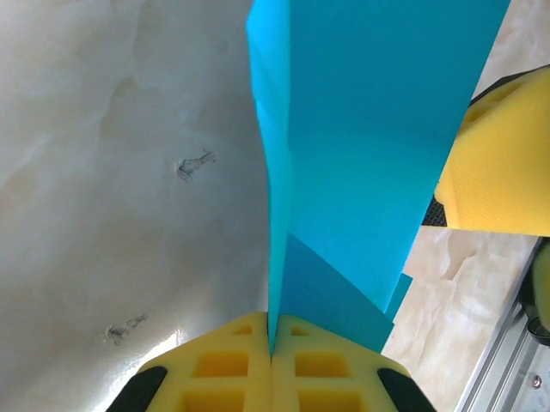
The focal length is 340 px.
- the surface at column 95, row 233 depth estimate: 10 centimeters.
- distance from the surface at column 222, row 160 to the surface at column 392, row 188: 5 centimeters.
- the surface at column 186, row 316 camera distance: 11 centimeters.
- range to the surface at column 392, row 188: 10 centimeters.
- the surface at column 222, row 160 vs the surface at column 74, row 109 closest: The surface at column 74, row 109.
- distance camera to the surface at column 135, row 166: 10 centimeters.
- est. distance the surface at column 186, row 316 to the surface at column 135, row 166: 5 centimeters.
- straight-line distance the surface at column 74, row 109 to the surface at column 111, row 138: 1 centimeter.
